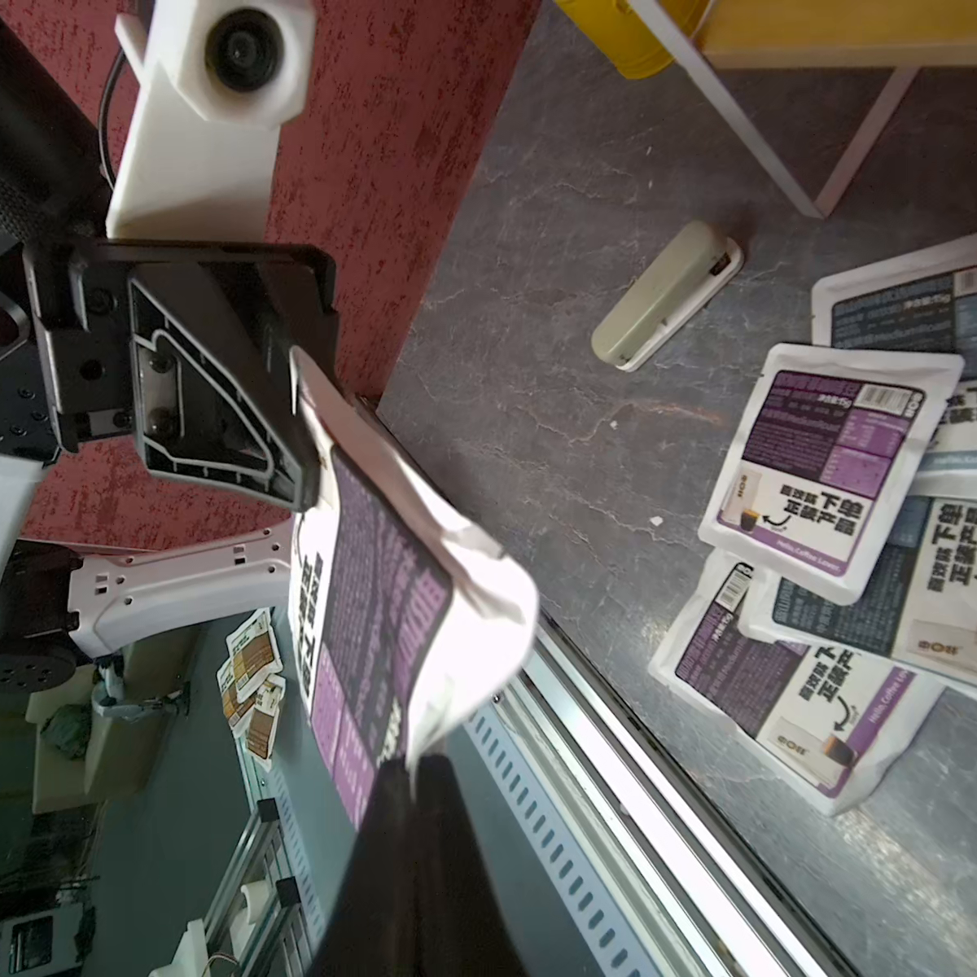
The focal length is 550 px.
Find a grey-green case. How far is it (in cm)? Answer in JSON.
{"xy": [664, 295], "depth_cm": 37.3}
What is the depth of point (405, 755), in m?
0.09
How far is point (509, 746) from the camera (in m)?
0.47
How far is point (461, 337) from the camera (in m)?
0.61
